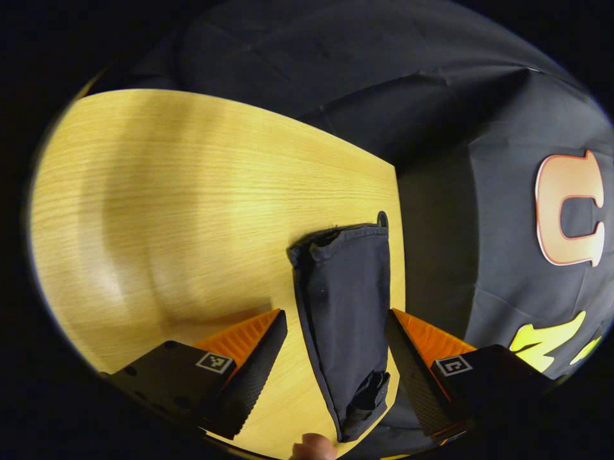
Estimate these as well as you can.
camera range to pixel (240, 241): 0.150 meters
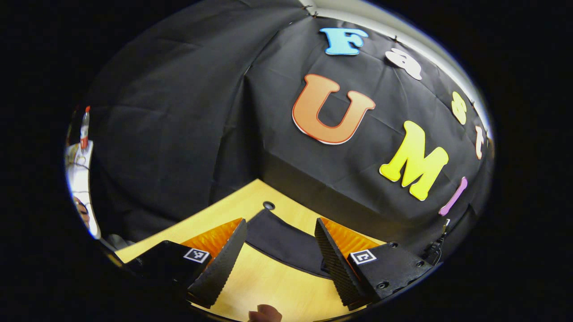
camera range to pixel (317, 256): 0.352 meters
